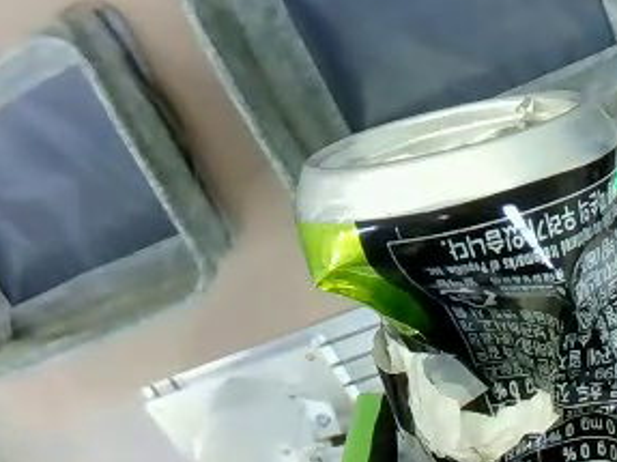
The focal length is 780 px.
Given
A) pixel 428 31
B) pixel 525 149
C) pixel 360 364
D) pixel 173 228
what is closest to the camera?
pixel 525 149

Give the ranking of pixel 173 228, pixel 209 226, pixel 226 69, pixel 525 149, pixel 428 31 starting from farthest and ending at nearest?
pixel 173 228
pixel 209 226
pixel 428 31
pixel 226 69
pixel 525 149

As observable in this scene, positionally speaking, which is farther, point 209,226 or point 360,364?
point 360,364

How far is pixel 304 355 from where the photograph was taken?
2.819ft

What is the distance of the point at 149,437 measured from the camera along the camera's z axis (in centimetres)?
203.1

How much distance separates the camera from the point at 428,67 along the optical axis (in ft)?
1.788

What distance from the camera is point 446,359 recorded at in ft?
0.379

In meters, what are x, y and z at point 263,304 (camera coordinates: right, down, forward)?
(-0.040, 0.062, 0.667)

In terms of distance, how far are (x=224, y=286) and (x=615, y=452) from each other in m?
0.565

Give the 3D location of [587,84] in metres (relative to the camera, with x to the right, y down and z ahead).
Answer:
(0.198, -0.106, 0.526)

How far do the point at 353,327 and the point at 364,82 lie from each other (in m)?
0.353

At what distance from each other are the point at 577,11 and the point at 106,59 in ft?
1.085

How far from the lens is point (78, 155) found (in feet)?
2.036

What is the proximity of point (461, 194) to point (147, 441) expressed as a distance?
207.5cm

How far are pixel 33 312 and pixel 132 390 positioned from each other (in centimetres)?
12.1

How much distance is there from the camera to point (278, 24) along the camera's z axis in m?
0.540

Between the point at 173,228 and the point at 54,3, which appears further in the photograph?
the point at 173,228

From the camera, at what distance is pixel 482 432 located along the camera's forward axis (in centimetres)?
11.5

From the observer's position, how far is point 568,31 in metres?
0.516

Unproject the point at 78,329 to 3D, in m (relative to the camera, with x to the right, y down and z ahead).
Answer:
(-0.197, 0.082, 0.641)

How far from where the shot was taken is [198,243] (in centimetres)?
55.8

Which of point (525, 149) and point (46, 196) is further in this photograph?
point (46, 196)
